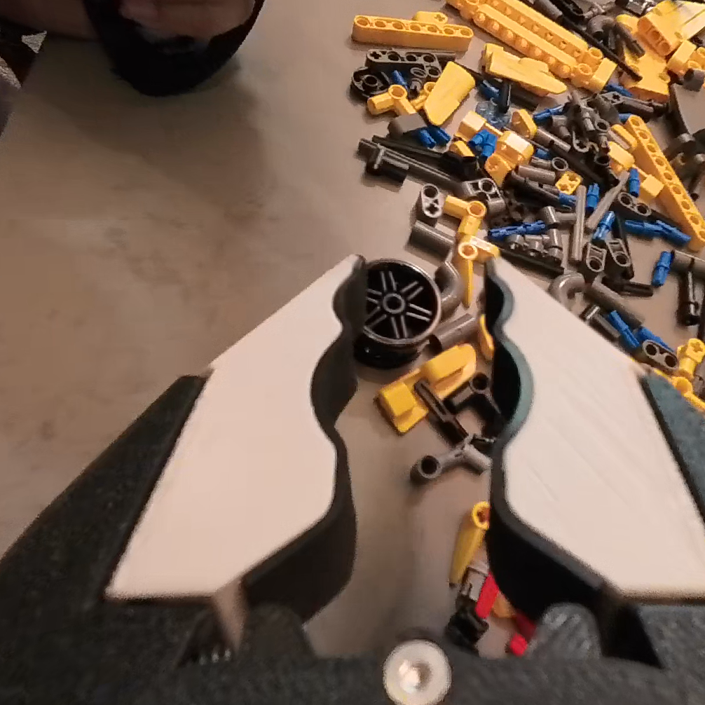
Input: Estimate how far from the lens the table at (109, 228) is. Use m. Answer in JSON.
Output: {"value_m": 0.195}
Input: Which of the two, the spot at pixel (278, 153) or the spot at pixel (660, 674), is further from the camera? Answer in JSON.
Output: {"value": "spot at pixel (278, 153)"}
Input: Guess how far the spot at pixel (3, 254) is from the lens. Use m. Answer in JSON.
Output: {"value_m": 0.187}
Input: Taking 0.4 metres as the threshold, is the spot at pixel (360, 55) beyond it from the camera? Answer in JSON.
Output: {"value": false}
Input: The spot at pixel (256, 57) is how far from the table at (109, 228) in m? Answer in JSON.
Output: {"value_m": 0.099}
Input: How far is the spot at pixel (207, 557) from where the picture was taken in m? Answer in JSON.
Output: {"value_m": 0.071}
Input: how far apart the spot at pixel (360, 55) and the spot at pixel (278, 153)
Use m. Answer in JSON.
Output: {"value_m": 0.070}
